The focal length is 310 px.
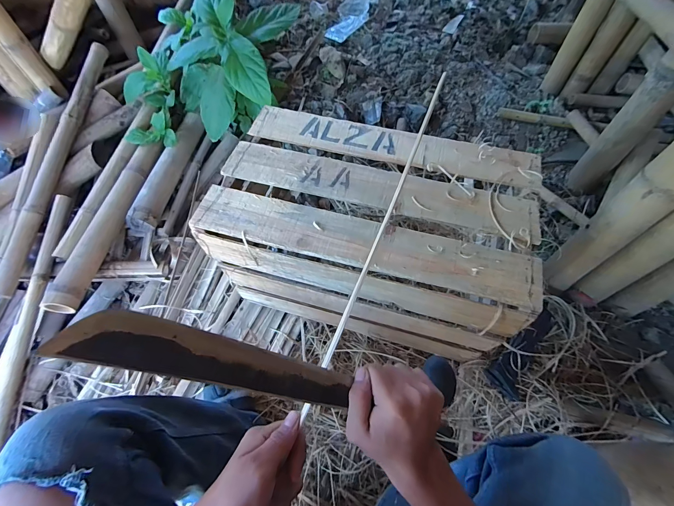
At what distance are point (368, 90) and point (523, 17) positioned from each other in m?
0.960

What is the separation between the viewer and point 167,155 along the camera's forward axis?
965 millimetres

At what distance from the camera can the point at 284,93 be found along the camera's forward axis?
1.315 metres

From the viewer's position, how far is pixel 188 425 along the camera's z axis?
19.42 inches

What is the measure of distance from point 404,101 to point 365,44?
1.378 ft

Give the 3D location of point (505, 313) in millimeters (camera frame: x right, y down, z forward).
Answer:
(261, 93, 479)

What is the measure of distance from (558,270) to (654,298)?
22.6cm

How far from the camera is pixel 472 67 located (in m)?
1.367

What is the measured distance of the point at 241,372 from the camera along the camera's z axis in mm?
274

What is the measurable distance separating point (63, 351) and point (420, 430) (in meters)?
0.302

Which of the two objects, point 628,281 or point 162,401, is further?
point 628,281

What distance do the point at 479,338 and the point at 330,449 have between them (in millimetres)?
388

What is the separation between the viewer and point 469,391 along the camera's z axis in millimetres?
681

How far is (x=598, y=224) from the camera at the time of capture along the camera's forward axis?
65.5cm

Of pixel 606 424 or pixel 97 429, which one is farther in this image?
pixel 606 424

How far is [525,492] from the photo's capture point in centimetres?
33.8

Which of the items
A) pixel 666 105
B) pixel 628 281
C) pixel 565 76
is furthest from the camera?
pixel 565 76

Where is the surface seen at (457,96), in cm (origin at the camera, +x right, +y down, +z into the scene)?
(50.9, -65.7, 130.2)

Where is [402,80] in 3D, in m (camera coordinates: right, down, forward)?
(0.283, -0.747, 1.345)

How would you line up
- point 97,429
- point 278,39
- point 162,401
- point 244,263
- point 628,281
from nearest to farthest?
point 97,429
point 162,401
point 244,263
point 628,281
point 278,39

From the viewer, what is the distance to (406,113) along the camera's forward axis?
4.112 ft

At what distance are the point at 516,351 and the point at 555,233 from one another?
533 mm

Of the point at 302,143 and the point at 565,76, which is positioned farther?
the point at 565,76
